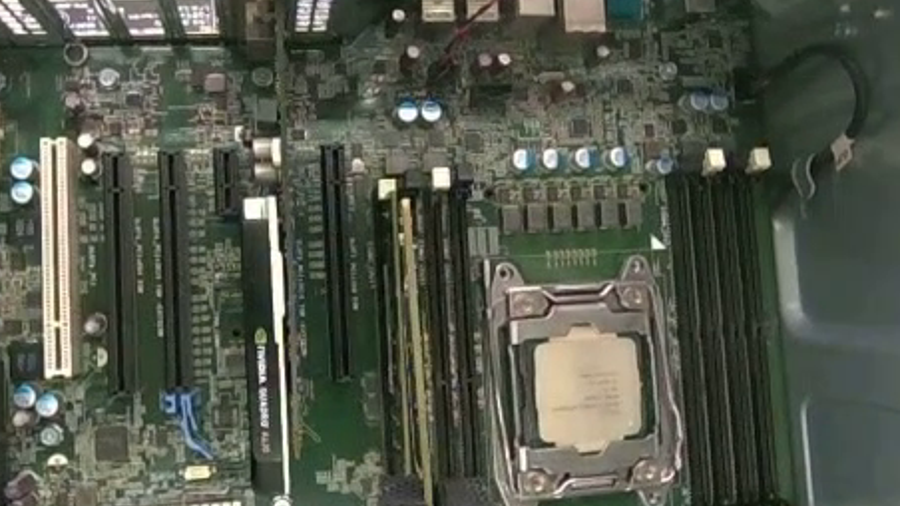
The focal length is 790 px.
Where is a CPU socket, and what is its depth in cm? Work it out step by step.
Location: (582, 393)
Edges: (572, 285), (591, 495)
Span in the image = √((591 - 572)² + (495 - 285)²) = 211 px
Actual span ≈ 8.3 cm
Depth = focal length × actual span / span in the image = 790 × 8.3 / 211 = 31.1 cm
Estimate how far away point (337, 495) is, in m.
0.300
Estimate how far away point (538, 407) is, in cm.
30.6
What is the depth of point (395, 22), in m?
0.315
